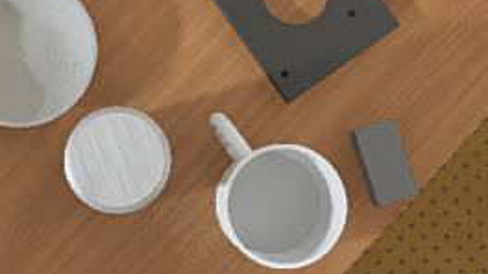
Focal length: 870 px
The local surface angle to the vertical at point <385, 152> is 90 degrees.
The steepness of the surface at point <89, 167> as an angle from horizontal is 0 degrees.
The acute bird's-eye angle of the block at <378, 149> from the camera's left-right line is 72 degrees.
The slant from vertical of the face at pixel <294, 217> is 90 degrees.
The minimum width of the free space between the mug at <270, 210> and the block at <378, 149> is 3 cm.
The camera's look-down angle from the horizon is 84 degrees.
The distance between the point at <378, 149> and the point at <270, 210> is 9 cm.
